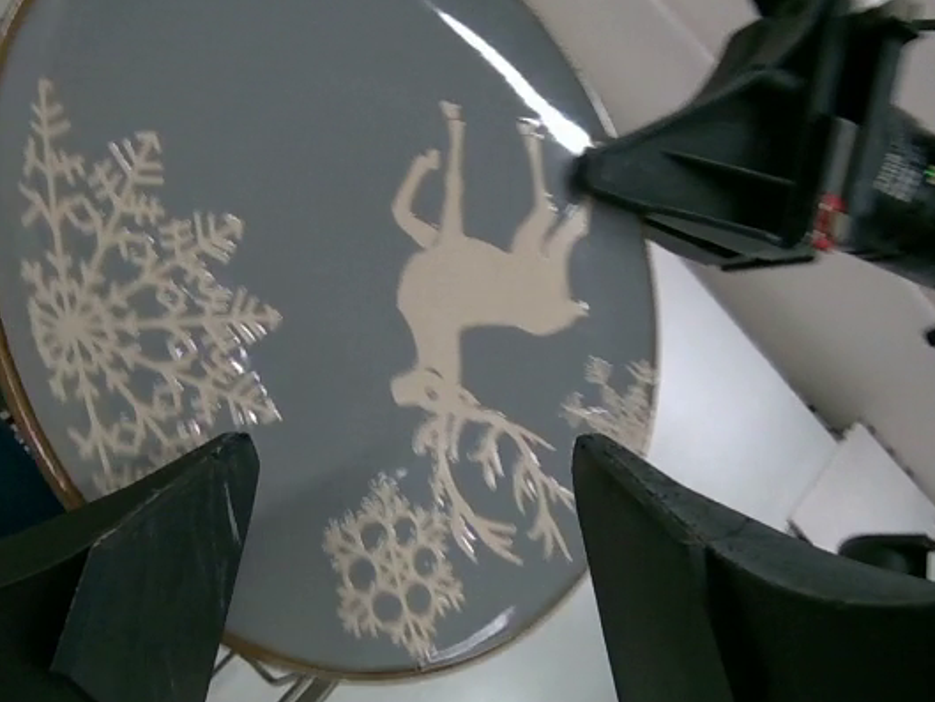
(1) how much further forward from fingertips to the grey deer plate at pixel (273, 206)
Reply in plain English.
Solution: In the pointing direction, the distance still to close between the jaws and the grey deer plate is 59 mm.
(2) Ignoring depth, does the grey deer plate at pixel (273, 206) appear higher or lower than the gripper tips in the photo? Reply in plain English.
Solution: The grey deer plate at pixel (273, 206) is higher in the photo.
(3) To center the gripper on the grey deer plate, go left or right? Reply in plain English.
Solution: To line up with the grey deer plate, the gripper must shift left.
